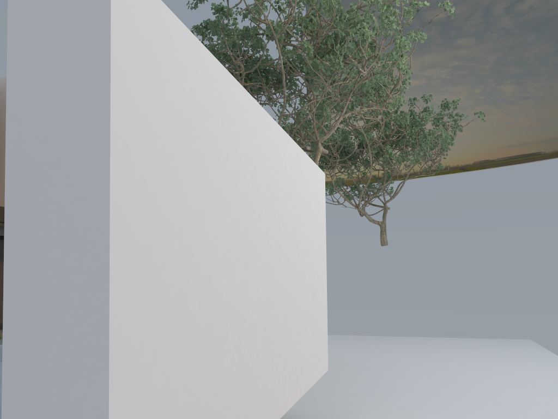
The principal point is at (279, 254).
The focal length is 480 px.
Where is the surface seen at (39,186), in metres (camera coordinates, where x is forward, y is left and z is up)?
(1.86, 0.93, 0.27)

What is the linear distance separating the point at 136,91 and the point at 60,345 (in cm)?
104

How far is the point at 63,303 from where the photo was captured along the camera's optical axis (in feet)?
5.93

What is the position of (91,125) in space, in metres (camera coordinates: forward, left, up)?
(1.81, 0.70, 0.49)

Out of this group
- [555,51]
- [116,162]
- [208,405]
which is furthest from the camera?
[555,51]

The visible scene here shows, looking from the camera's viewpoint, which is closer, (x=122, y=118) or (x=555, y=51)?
(x=122, y=118)

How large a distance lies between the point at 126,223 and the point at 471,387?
277 inches

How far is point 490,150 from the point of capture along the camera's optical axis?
1699cm

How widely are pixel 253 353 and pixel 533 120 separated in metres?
16.3

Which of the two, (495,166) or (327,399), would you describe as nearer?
(327,399)

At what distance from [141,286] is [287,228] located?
7.56 ft

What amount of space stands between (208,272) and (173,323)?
0.45 meters

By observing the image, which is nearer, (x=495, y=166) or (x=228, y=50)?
(x=228, y=50)

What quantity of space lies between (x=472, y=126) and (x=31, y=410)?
1825cm

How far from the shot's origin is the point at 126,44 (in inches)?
74.6

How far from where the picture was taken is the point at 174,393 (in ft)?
7.19

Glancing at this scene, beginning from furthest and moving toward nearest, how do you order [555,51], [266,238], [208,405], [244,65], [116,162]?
[555,51] > [244,65] > [266,238] > [208,405] > [116,162]

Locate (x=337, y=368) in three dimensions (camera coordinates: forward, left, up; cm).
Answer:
(918, -112, -216)

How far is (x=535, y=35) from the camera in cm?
1610

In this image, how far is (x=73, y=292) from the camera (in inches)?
70.8

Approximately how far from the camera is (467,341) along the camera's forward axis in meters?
12.7

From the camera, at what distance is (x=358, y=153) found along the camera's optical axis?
14201mm

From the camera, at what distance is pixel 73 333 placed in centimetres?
179
